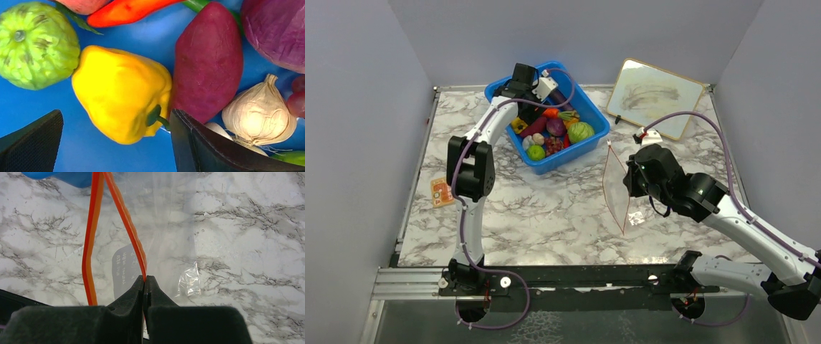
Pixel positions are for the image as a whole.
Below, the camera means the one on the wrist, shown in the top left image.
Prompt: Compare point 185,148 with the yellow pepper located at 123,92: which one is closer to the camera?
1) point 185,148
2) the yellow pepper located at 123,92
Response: 1

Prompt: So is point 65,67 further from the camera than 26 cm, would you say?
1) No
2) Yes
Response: 1

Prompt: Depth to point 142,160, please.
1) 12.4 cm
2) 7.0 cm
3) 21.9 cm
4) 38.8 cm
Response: 3

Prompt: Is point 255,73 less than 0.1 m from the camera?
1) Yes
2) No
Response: 2

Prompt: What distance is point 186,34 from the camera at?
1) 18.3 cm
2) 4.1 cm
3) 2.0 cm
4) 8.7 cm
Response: 1

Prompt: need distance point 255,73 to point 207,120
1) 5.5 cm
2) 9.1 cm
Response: 1

